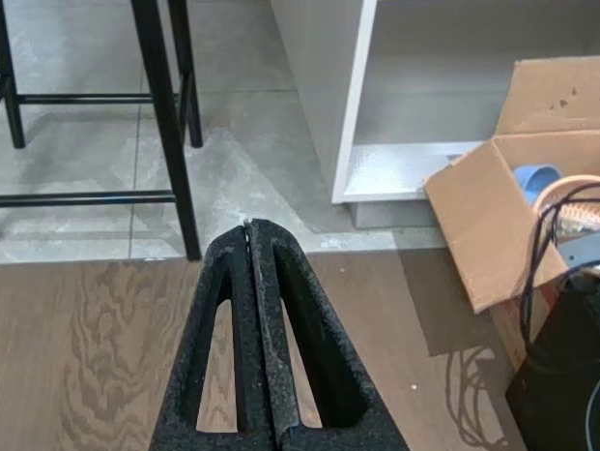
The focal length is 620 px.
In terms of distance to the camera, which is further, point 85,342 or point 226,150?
point 226,150

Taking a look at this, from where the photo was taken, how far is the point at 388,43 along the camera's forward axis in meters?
1.302

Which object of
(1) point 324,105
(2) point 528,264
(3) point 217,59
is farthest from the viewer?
(3) point 217,59

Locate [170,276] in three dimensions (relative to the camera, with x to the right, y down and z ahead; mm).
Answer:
(-224, 88, 1052)

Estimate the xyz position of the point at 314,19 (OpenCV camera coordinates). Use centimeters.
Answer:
(2.1, -37.7, 119.8)

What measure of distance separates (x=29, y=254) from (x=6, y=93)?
1.177 feet

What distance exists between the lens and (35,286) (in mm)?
1005

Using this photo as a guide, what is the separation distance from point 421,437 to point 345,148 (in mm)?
449

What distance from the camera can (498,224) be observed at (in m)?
0.922

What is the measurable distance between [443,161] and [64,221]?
0.704m

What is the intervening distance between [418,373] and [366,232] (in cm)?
32.0

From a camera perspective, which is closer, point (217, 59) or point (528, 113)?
point (528, 113)

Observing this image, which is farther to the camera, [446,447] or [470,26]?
[470,26]

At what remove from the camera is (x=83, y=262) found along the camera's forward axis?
105.7cm

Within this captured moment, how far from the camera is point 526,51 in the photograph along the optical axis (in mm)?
1346

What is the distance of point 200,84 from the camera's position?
5.170 ft

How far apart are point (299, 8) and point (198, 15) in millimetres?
632

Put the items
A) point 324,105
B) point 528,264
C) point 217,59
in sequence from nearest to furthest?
point 528,264, point 324,105, point 217,59

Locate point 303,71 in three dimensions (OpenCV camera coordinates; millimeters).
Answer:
(2, -308, 1298)

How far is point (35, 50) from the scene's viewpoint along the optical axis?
65.80 inches

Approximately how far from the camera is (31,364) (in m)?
0.885

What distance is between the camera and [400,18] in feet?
4.187

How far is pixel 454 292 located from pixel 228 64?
0.905 m
